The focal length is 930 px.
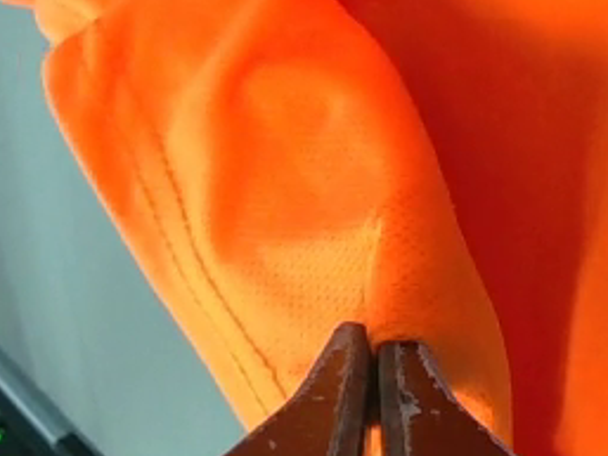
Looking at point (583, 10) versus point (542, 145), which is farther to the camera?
point (542, 145)

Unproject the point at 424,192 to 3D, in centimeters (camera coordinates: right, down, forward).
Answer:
(2.2, -0.6, 16.3)

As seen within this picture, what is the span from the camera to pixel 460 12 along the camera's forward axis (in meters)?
0.18

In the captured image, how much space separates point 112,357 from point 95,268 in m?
0.05

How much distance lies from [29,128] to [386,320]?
0.31 m

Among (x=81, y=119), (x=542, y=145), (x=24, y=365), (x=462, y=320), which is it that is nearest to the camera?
(x=462, y=320)

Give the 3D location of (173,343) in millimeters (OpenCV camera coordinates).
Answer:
(-52, 47, 384)

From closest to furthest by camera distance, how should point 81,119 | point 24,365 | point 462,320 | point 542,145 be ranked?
1. point 462,320
2. point 542,145
3. point 81,119
4. point 24,365

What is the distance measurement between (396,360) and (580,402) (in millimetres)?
91

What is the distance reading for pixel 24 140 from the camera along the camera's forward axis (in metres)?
0.43

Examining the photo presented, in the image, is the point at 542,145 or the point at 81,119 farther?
the point at 81,119

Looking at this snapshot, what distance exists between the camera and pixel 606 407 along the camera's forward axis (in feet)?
0.64

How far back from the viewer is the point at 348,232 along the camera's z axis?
16.5cm

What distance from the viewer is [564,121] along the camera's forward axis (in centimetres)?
17.4

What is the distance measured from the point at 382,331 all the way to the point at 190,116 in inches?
2.60

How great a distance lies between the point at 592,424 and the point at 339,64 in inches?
3.78

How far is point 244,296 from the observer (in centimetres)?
17.9

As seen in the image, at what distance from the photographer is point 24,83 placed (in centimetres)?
40.8

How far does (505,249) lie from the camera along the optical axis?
0.20 meters

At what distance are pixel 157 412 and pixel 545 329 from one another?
0.883 feet

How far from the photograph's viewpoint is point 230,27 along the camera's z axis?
18.7 cm

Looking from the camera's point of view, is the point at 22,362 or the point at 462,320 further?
the point at 22,362

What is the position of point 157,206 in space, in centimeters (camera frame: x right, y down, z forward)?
(-3.0, -0.5, 19.8)
